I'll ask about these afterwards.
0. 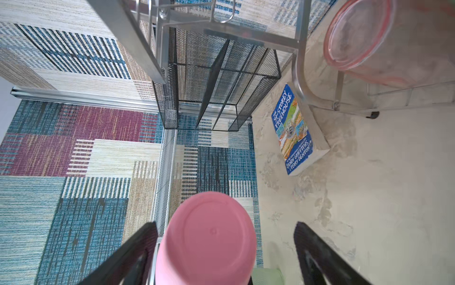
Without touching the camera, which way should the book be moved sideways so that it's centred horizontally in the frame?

Left

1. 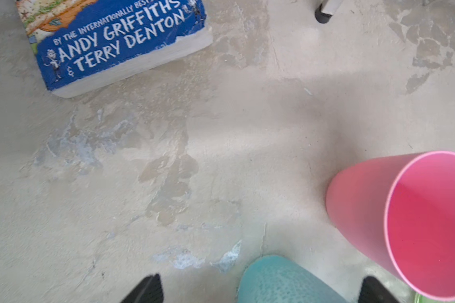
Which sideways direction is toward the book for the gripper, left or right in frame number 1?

Left

